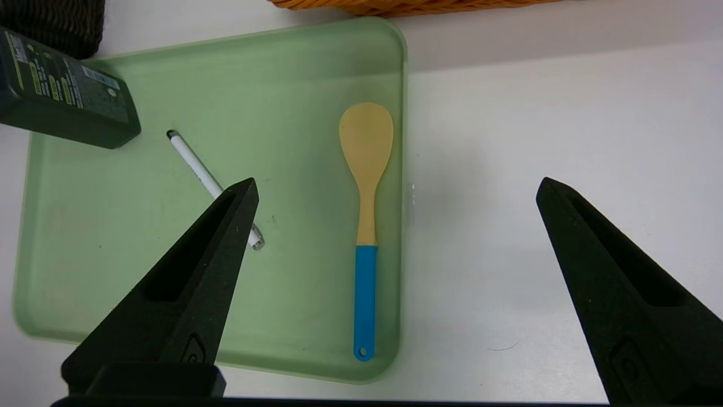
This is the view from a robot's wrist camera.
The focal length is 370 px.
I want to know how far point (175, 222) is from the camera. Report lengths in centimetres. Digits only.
31.9
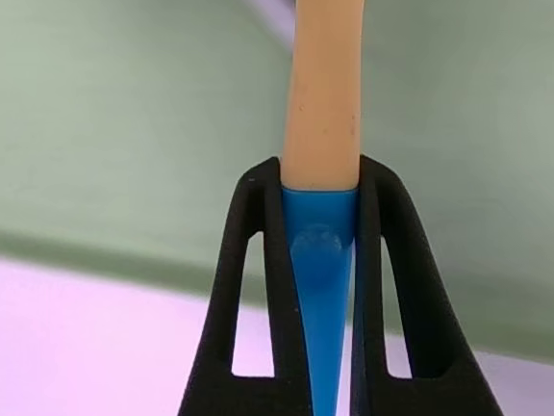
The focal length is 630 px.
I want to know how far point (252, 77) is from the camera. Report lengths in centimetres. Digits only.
20.8
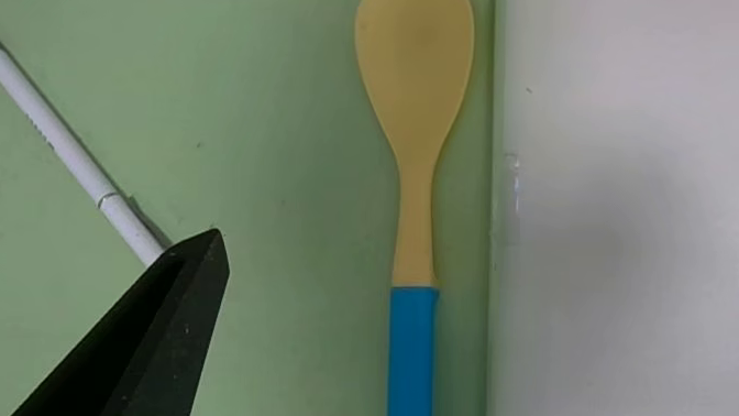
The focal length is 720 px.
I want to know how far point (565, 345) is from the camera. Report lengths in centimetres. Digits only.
22.5
